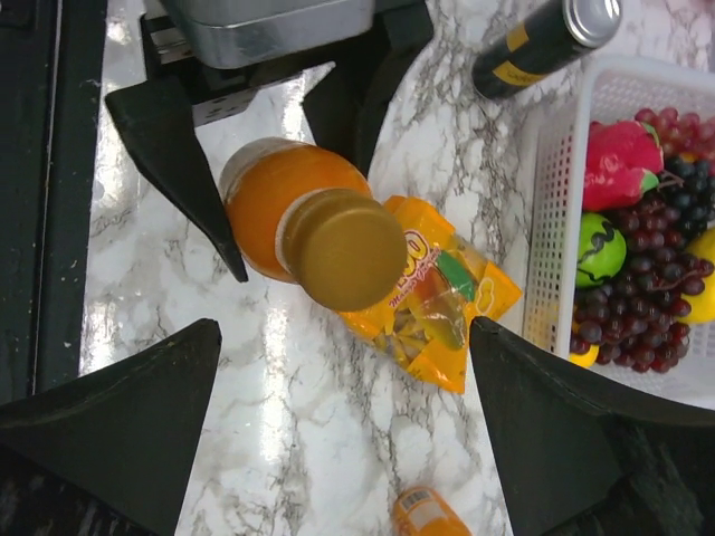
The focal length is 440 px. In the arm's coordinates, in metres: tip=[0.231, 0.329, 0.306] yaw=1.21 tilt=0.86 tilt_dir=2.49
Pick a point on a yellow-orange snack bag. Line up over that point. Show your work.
Yellow-orange snack bag: pixel (448, 285)
Spot straight below the gripper: (260, 273)
Error right in the image ≈ 0.160 m
Error up in the image ≈ -0.010 m
Image right, in the arm's axes = (cos(yaw), sin(yaw)) = (cos(1.21), sin(1.21)) = (0.353, 0.936)
Image up, in the arm's axes = (-sin(yaw), cos(yaw)) = (-0.936, 0.353)
Move = error right · image right + error up · image up = 0.160 · (0.353, 0.936) + (-0.010) · (-0.936, 0.353) = (0.066, 0.146) m
Target = tip + move = (0.231, 0.329) + (0.066, 0.146) = (0.297, 0.475) m
Length of the move = √(0.066² + 0.146²) = 0.160 m
Lined up to begin with (within 0.02 m)? 0.160 ≥ 0.02, so no
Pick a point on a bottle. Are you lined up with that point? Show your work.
Bottle: pixel (308, 226)
Spot straight below the gripper: (260, 273)
Error right in the image ≈ -0.011 m (measured in the arm's xy plane; from this camera angle, the point appears right of the landing spot)
Error up in the image ≈ 0.034 m
Image right, in the arm's axes = (cos(yaw), sin(yaw)) = (cos(1.21), sin(1.21)) = (0.353, 0.936)
Image up, in the arm's axes = (-sin(yaw), cos(yaw)) = (-0.936, 0.353)
Move = error right · image right + error up · image up = -0.011 · (0.353, 0.936) + 0.034 · (-0.936, 0.353) = (-0.036, 0.002) m
Target = tip + move = (0.231, 0.329) + (-0.036, 0.002) = (0.195, 0.331) m
Length of the move = √((-0.036)² + 0.002²) = 0.036 m
Lined up (within 0.02 m)? 0.036 ≥ 0.02, so no
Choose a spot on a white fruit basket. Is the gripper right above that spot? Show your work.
White fruit basket: pixel (619, 86)
Spot straight below the gripper: (260, 273)
Error right in the image ≈ 0.346 m
Error up in the image ≈ 0.181 m
Image right, in the arm's axes = (cos(yaw), sin(yaw)) = (cos(1.21), sin(1.21)) = (0.353, 0.936)
Image up, in the arm's axes = (-sin(yaw), cos(yaw)) = (-0.936, 0.353)
Move = error right · image right + error up · image up = 0.346 · (0.353, 0.936) + 0.181 · (-0.936, 0.353) = (-0.047, 0.388) m
Target = tip + move = (0.231, 0.329) + (-0.047, 0.388) = (0.184, 0.717) m
Length of the move = √((-0.047)² + 0.388²) = 0.391 m
Lined up (within 0.02 m)? 0.391 ≥ 0.02, so no
